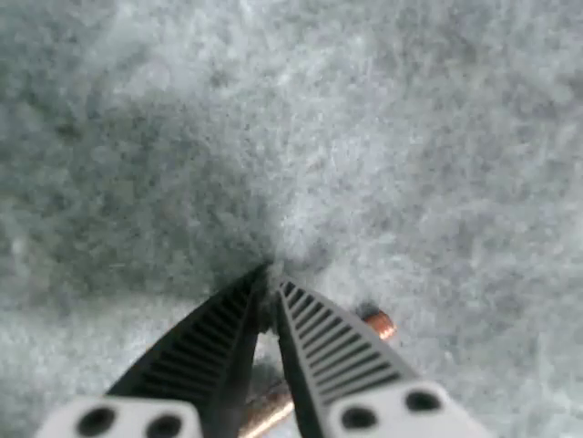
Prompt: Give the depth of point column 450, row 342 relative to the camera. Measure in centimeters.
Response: Approx. 12.6 centimeters

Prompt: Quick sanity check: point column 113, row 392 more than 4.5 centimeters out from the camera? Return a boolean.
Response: True

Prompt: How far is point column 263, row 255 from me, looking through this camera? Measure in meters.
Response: Approx. 0.114 meters

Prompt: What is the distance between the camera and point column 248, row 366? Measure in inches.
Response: Approx. 4.1 inches

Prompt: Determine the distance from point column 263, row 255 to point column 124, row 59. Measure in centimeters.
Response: Approx. 6.1 centimeters

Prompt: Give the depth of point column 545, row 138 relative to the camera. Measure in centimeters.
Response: Approx. 11.9 centimeters

